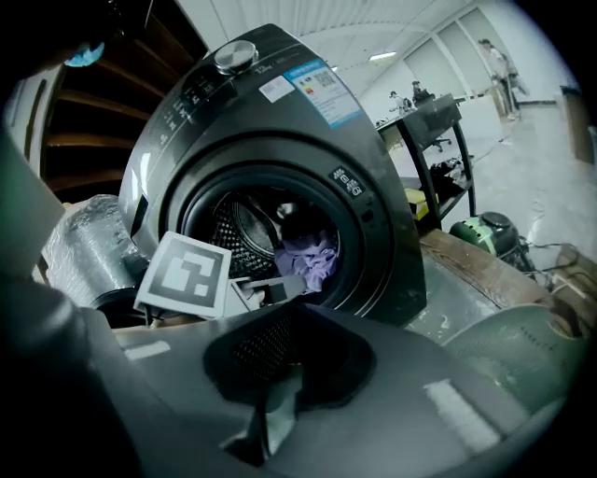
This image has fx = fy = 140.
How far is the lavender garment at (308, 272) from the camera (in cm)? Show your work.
Real size: about 15.1 cm
Edge pixels: (301, 237), (313, 292)
Size in the image = sqrt((313 - 301)^2 + (292 - 237)^2) = 56 px
Depth = focal length * real size / size in the image = 140 * 15.1 / 56 = 37.8 cm
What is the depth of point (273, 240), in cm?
73.2
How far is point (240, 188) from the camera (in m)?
0.200
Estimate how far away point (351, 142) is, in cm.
16.3
